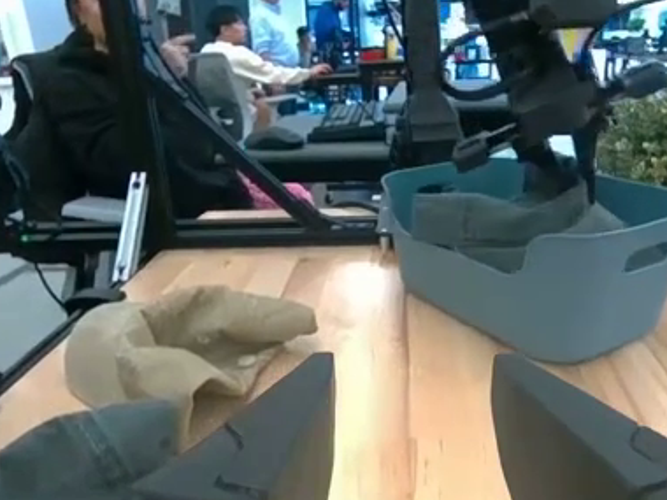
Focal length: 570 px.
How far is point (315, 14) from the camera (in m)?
4.047
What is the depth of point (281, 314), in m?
0.496
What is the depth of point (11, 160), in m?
0.818
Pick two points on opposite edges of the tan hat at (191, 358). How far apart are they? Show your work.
True size: about 18.9 cm
Edge pixels: (67, 382), (296, 338)
Size in pixels = sqrt((296 - 67)^2 + (382 - 338)^2) = 233 px
